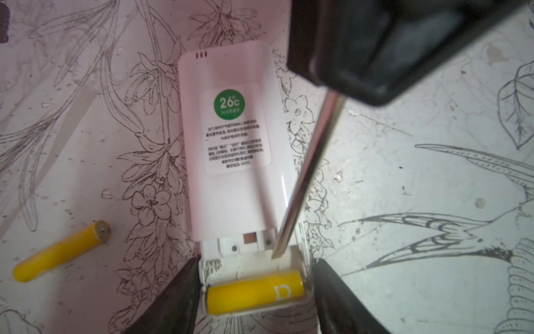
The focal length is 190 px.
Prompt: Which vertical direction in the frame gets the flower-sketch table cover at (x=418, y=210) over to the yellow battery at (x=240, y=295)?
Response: Down

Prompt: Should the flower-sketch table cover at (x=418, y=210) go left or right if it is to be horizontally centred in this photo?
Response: Left

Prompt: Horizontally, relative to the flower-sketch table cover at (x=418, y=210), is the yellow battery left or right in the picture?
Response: Left

